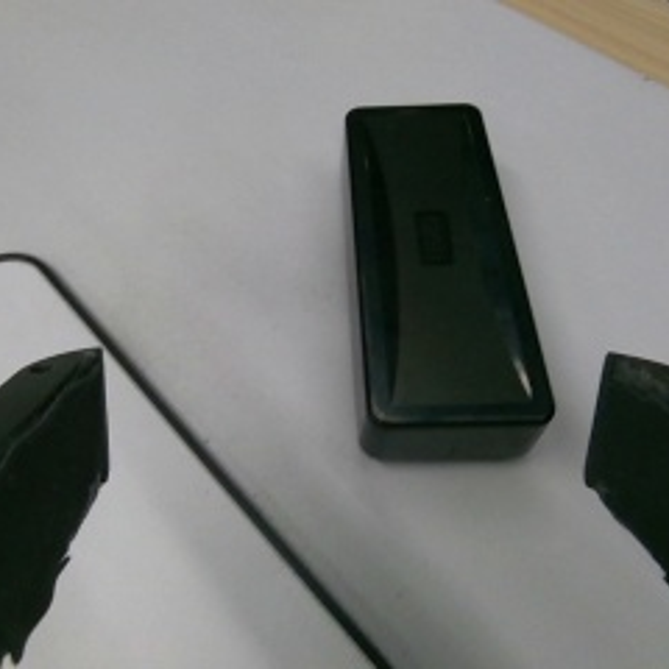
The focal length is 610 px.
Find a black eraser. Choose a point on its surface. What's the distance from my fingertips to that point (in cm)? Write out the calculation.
Where the fingertips would meet: at (334, 369), depth ≈ 11.2 cm
Black eraser: at (447, 285), depth ≈ 17.5 cm
Ahead = object depth - fingertip depth = 17.5 - 11.2 = 6.3 cm
Right of the fingertips ≈ 3.8 cm
Down from the fingertips ≈ -2.1 cm
Total distance = √(ahead² + right² + down²) = √(6.3² + 3.8² + (-2.1)²) = 7.7 cm
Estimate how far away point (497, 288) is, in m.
0.17
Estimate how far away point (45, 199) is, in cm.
24.2
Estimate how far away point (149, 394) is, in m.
0.19
